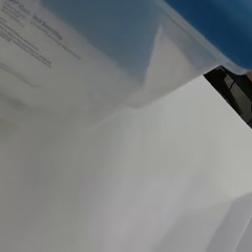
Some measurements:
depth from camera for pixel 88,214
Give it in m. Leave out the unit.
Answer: 0.300
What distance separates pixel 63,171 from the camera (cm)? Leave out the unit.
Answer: 30.4
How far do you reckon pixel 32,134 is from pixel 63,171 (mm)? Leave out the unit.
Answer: 45
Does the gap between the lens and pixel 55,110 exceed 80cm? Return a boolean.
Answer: false
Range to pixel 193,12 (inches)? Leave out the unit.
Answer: 5.1
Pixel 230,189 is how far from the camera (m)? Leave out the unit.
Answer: 0.466
